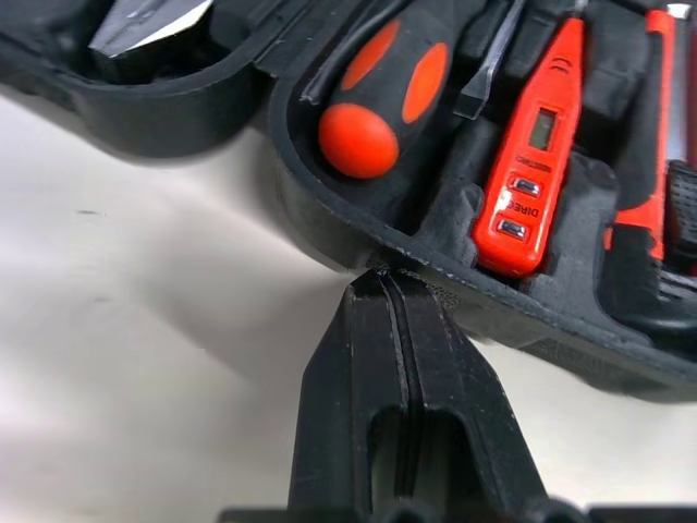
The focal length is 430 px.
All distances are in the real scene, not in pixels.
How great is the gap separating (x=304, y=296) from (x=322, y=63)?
2.27 inches

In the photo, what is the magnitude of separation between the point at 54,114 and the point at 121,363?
69 mm

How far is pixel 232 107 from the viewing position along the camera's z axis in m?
0.106

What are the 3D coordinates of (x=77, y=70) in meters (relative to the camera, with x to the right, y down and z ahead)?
(-0.061, -0.043, 0.095)

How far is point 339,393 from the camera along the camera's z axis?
0.198ft

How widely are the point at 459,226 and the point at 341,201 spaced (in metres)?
0.029

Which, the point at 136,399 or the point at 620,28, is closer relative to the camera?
the point at 136,399

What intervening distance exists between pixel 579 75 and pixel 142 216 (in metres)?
0.129

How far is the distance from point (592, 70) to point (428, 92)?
5.8cm

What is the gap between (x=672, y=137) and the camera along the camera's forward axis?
0.134 m

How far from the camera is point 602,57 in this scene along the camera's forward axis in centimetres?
13.1

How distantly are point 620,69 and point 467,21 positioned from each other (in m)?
0.049

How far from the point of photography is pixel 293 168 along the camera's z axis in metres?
0.089

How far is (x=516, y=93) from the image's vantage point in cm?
12.6

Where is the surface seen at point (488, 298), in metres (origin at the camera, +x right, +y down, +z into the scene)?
(0.029, 0.007, 0.088)

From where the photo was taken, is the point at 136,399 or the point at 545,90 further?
the point at 545,90

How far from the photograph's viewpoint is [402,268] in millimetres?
92

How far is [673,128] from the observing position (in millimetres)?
136

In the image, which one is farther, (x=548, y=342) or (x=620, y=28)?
(x=620, y=28)

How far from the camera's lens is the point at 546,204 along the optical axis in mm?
104

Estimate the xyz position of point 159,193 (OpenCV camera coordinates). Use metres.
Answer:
(-0.048, -0.018, 0.108)
